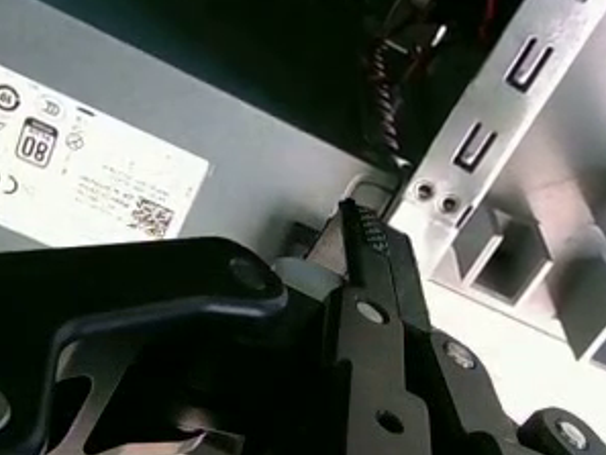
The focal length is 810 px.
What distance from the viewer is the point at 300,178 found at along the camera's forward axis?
0.689 ft

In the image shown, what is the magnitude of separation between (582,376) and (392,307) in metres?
0.329

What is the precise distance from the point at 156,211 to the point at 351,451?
0.142 metres

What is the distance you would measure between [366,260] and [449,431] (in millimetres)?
46

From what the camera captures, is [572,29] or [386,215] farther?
[386,215]

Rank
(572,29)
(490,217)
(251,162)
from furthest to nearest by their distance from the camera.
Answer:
(490,217)
(251,162)
(572,29)

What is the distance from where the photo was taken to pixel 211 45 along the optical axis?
22.6 cm

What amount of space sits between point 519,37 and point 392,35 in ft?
0.393

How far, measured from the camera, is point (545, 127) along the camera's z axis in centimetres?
36.1

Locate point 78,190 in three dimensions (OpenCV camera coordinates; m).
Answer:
(-0.059, -0.009, 0.214)

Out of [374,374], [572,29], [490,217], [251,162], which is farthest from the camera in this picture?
[490,217]

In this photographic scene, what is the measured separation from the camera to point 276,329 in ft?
0.388

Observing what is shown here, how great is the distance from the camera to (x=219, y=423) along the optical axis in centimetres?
11.8

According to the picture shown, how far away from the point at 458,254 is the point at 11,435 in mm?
307

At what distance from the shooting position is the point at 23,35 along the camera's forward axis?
197 mm

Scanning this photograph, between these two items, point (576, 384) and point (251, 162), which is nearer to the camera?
point (251, 162)

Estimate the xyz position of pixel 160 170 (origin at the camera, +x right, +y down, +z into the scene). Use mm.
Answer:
(-37, -14, 211)

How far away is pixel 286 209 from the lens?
0.214m

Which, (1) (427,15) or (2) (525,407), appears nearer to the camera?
(1) (427,15)

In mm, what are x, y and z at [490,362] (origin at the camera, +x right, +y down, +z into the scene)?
(99, 71, 423)

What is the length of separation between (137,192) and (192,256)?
3.97 inches

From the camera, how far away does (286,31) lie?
28.3cm

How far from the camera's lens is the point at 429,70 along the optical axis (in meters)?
0.250
